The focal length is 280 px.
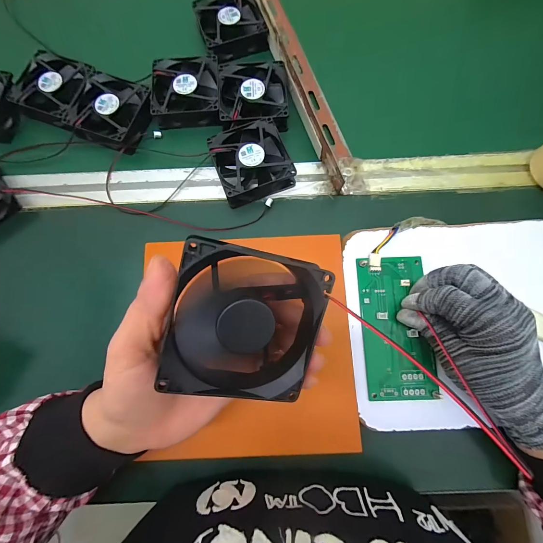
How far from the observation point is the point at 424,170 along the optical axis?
324 millimetres

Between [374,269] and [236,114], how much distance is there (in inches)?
9.20

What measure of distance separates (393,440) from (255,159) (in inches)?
13.34

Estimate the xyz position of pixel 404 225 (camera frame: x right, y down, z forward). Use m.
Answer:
(0.136, -0.047, 0.286)

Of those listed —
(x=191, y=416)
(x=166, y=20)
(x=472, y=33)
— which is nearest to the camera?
(x=191, y=416)

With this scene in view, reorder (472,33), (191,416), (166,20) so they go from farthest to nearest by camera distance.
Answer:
(472,33), (166,20), (191,416)

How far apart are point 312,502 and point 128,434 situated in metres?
0.14

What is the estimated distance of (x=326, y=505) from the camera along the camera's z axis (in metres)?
0.21

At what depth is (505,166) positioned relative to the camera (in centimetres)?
32.2

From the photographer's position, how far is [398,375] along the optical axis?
0.26m

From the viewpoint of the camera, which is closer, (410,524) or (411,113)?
(410,524)

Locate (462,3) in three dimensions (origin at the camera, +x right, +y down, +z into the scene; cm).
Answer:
(29.8, -41.7, 43.8)

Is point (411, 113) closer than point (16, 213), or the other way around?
point (16, 213)

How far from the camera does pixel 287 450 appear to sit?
247 millimetres

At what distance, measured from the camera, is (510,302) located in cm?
20.8

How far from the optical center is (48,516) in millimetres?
189

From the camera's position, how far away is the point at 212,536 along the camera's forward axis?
0.604 feet

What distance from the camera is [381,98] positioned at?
51.2cm

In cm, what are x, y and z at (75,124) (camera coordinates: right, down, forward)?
(-22.8, -17.1, 32.6)

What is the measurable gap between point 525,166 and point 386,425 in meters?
0.33

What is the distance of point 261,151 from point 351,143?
0.31 meters

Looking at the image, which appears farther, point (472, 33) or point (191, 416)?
point (472, 33)

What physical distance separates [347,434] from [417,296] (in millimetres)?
137
